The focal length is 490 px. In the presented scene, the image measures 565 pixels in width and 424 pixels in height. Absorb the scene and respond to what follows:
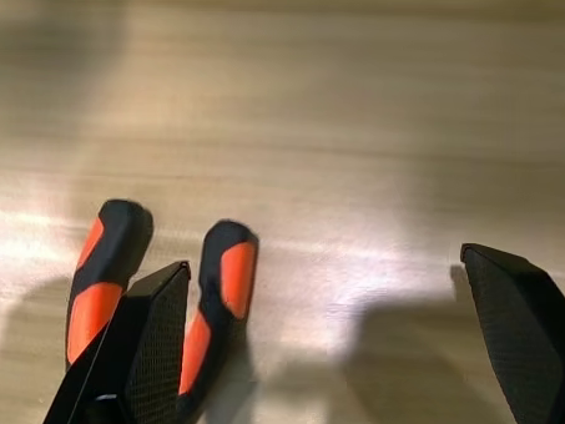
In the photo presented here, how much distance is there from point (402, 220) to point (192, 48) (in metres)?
0.101

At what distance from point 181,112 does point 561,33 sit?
134 millimetres

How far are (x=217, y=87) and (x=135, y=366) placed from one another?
0.397 ft

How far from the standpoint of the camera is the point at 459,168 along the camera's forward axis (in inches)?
6.23

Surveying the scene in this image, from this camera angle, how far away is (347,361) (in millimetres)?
150

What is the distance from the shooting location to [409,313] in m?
0.150

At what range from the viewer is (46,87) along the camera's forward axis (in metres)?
0.197

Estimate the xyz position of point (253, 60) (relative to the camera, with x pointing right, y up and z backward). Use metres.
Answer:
(-0.010, 0.055, -0.182)

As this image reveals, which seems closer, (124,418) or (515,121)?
(124,418)

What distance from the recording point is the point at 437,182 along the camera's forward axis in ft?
0.521

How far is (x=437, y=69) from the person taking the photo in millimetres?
168

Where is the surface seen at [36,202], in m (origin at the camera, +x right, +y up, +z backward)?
(-0.091, 0.003, -0.185)

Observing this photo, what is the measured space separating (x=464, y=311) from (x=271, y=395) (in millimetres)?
66

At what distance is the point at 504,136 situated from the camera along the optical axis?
0.158m

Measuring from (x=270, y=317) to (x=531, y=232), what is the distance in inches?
3.41

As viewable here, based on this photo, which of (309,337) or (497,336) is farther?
(309,337)

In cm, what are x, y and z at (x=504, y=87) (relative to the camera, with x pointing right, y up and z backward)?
(7.4, 4.1, -16.2)

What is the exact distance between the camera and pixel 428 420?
0.466 feet

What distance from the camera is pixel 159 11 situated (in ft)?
0.640
